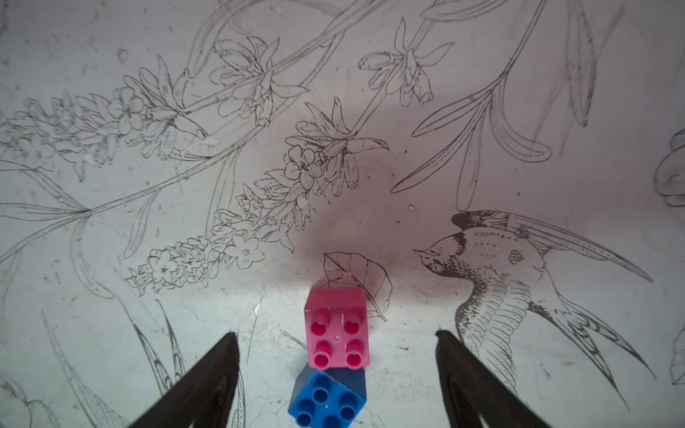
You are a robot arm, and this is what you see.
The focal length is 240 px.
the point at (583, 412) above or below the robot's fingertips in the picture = below
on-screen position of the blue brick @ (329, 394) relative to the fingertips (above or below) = below
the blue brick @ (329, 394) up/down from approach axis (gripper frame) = down 5 cm
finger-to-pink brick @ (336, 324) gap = 3 cm
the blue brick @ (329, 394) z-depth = 13 cm
